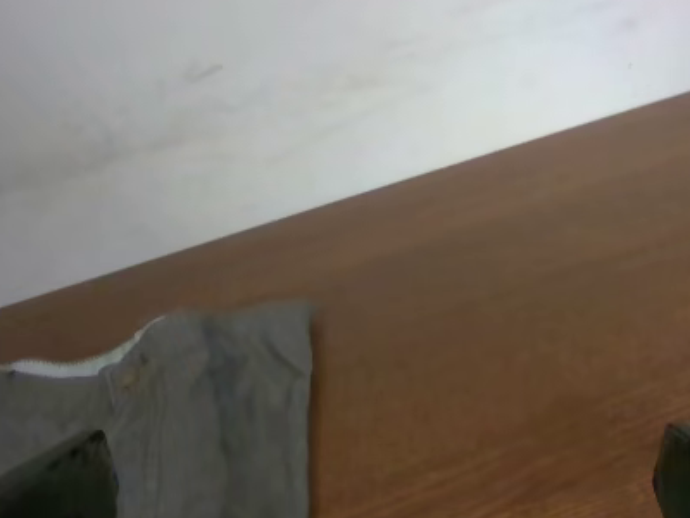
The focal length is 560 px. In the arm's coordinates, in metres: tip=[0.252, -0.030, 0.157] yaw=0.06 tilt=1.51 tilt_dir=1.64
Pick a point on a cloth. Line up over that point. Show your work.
Cloth: at (194, 401)
Going straight down, the gripper lands: below the picture
Error right in the picture ≈ -0.140 m
Error up in the picture ≈ 0.166 m
Picture right, in the arm's axes = (cos(yaw), sin(yaw)) = (cos(0.06), sin(0.06)) = (0.998, 0.060)
Picture up, in the arm's axes = (-sin(yaw), cos(yaw)) = (-0.060, 0.998)
Move = error right × picture right + error up × picture up = -0.140 × (0.998, 0.060) + 0.166 × (-0.060, 0.998) = (-0.150, 0.157) m
Target = tip + move = (0.252, -0.030) + (-0.150, 0.157) = (0.102, 0.127) m
Distance to move = √((-0.150)² + 0.157²) = 0.217 m
Lined up to begin with (within 0.02 m)? 0.217 ≥ 0.02, so no
